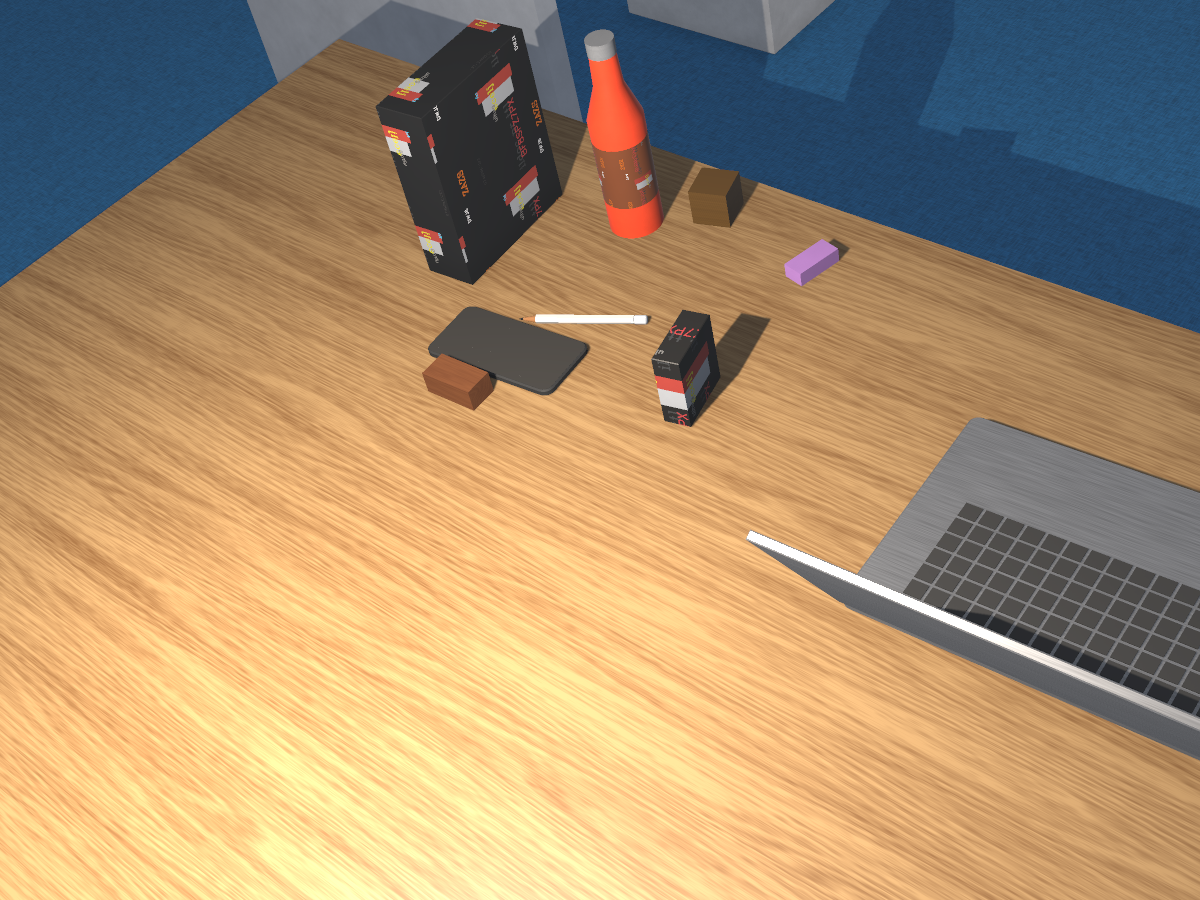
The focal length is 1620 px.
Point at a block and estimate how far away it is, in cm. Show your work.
Pixel: (811, 262)
Opposite edges: (789, 277), (834, 247)
Size in the image = sqrt((834 - 789)^2 + (277 - 247)^2) = 54 px
Physical size: about 5.7 cm
Distance = focal length * physical size / size in the image = 1620 * 5.7 / 54 = 171.0 cm
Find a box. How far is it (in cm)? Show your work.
Pixel: (472, 149)
Opposite edges: (442, 48), (508, 248)
Size in the image = sqrt((508 - 442)^2 + (248 - 48)^2) = 211 px
Physical size: about 22.7 cm
Distance = focal length * physical size / size in the image = 1620 * 22.7 / 211 = 174.3 cm
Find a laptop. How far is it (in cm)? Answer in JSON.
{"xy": [1044, 577], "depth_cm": 132.4}
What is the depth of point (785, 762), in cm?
126.2
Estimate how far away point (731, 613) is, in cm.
137.2
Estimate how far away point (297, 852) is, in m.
1.286
